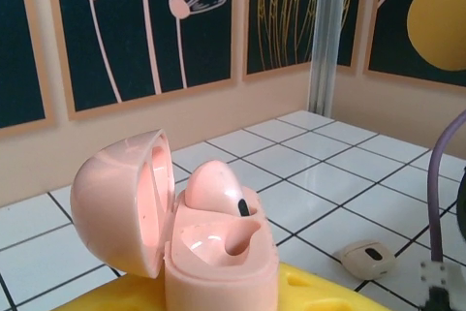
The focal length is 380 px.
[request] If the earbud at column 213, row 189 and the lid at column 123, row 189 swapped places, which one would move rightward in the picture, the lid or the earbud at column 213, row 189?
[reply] the lid
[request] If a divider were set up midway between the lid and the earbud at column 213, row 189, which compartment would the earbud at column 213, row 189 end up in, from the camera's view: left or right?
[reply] right
